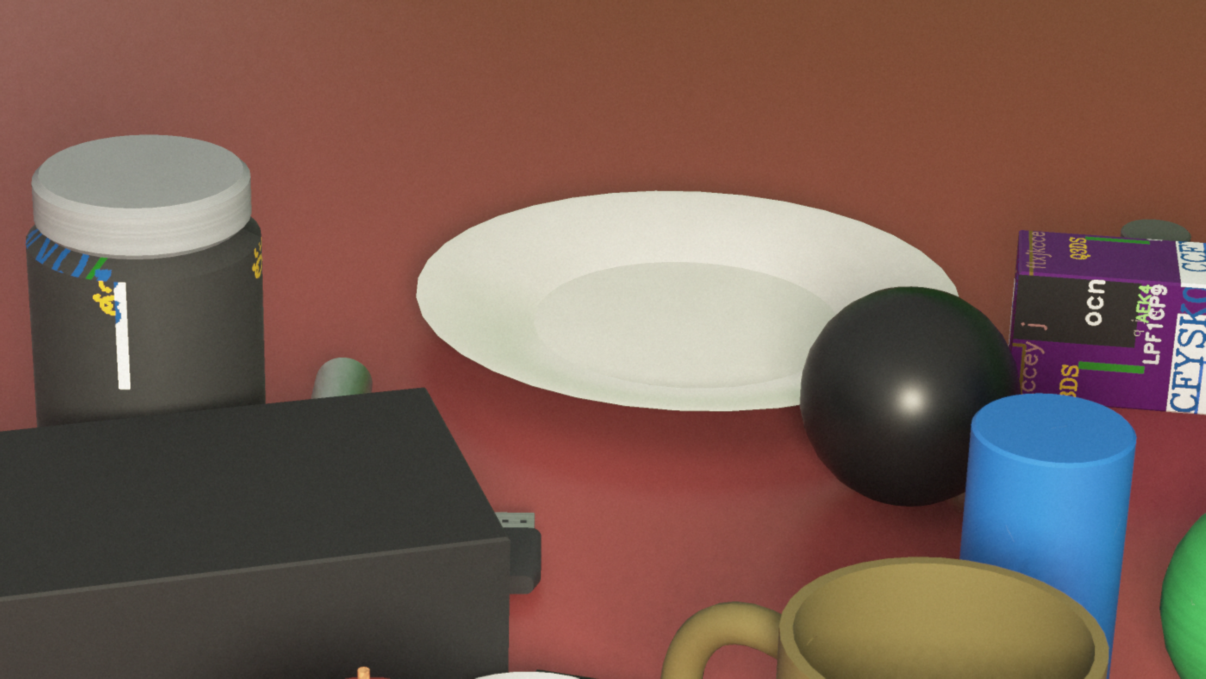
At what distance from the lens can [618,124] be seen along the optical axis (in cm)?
117.0

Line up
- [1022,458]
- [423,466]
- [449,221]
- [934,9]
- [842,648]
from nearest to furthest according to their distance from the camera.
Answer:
[842,648]
[1022,458]
[423,466]
[449,221]
[934,9]

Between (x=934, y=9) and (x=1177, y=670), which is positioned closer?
(x=1177, y=670)

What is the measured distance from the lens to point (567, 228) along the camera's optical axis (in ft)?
3.403

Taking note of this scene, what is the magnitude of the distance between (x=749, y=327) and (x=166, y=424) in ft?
0.847

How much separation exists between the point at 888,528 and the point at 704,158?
307 mm

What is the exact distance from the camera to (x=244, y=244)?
0.811 metres

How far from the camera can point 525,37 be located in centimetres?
126.7

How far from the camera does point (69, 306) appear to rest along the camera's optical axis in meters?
0.798

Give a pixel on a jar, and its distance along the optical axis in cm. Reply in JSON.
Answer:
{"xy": [144, 281], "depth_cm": 79.1}

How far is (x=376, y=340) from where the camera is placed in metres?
0.974

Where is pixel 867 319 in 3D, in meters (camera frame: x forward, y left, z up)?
(0.850, -0.078, 0.006)

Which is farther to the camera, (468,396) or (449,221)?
(449,221)

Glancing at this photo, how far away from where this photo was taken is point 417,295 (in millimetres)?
972

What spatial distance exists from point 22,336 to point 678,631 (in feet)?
1.204

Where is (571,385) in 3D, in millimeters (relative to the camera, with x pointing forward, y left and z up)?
(914, 10, -15)

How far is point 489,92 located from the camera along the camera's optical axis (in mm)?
1201

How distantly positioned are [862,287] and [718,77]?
24.6cm
